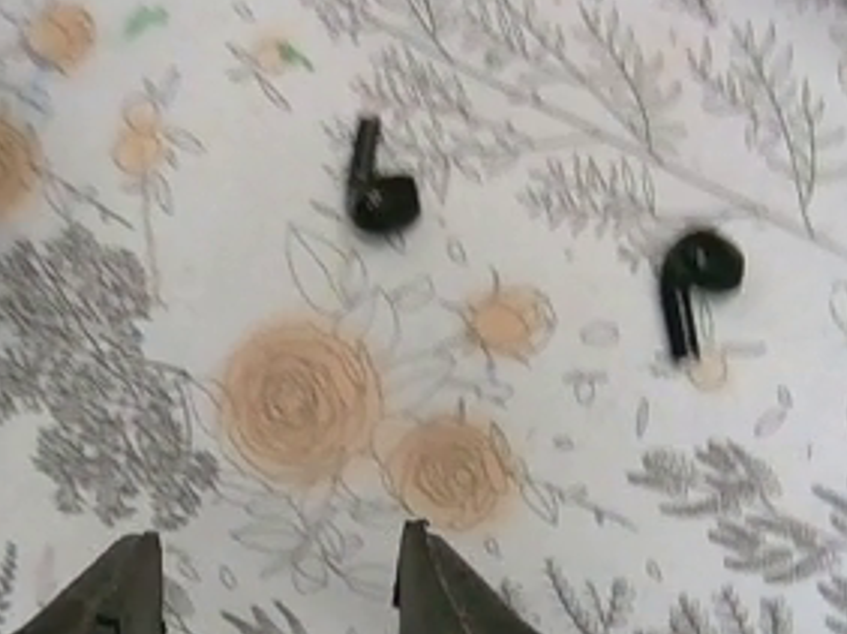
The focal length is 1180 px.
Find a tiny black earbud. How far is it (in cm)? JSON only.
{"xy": [704, 262], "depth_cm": 26.8}
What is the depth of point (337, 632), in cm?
28.9
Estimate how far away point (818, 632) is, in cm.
26.8
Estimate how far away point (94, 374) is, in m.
0.305
